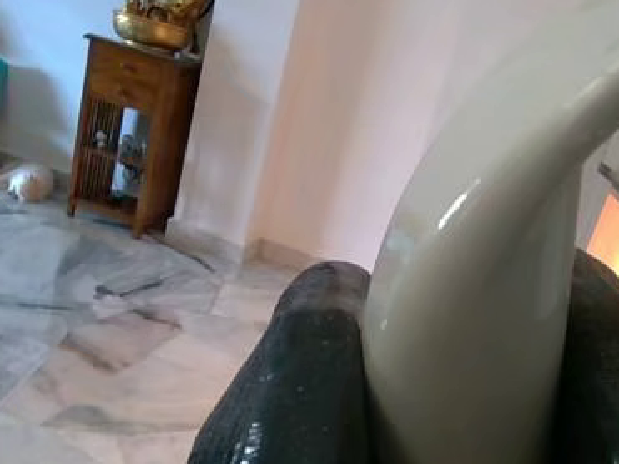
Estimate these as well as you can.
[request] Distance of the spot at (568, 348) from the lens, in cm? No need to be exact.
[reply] 7 cm.
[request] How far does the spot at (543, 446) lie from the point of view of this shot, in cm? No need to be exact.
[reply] 6 cm.
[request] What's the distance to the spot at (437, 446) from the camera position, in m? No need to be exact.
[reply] 0.06 m.
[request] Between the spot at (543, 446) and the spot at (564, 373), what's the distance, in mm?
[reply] 8 mm.
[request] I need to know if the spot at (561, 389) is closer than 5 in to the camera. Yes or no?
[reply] Yes.
